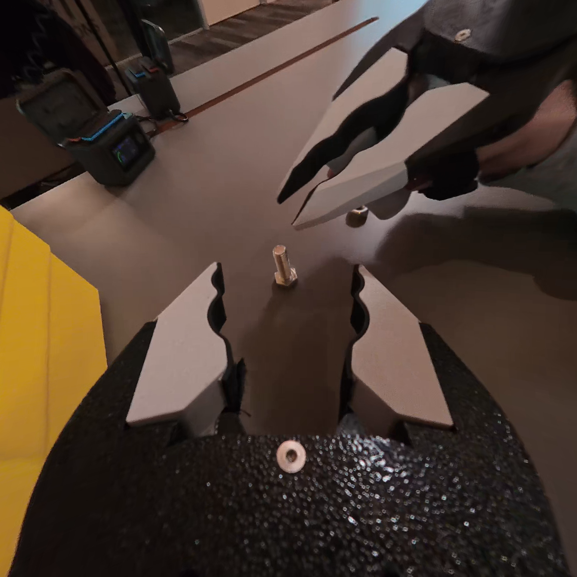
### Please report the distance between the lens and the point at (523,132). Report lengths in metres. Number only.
0.124

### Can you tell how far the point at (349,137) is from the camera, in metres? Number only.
0.145

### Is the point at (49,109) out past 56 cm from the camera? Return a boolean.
False

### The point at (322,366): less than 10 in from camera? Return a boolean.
True

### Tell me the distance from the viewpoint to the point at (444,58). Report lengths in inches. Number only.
4.8

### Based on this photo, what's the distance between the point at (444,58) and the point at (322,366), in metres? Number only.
0.180

